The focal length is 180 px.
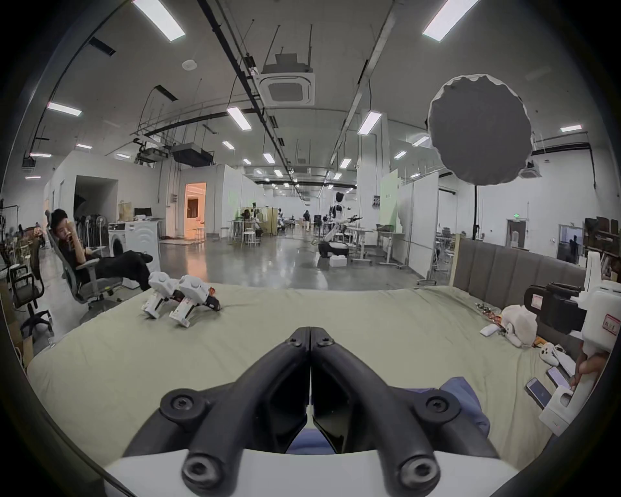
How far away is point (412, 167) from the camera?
22.570ft

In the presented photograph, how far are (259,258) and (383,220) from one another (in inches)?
118.31

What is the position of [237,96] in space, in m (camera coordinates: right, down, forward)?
(-1.993, -4.165, 3.592)

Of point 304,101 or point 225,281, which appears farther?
point 304,101

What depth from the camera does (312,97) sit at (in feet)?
8.770

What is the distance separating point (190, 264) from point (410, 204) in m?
4.628

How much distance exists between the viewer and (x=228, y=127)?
5531 mm

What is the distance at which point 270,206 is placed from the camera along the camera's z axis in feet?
24.231

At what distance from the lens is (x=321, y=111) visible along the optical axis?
5309mm

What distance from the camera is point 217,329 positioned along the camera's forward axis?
0.576 m

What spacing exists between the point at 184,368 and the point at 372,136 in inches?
280.30

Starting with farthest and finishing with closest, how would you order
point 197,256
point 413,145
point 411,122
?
point 413,145
point 411,122
point 197,256

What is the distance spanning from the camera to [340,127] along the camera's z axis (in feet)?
19.457

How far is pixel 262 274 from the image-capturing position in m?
2.894

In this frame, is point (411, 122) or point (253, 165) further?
point (253, 165)

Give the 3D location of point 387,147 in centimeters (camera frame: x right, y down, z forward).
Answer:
(266.4, -355.8, 541.9)

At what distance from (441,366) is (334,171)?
7934 mm

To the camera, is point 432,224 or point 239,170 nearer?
point 432,224

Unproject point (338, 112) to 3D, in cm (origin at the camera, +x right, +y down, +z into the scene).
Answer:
(95.6, -479.2, 526.3)

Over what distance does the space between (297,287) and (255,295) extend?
5.114 feet

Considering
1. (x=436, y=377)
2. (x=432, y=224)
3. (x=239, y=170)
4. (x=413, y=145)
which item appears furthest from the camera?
(x=239, y=170)

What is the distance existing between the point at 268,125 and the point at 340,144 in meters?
2.844

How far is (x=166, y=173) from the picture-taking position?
17.424 ft
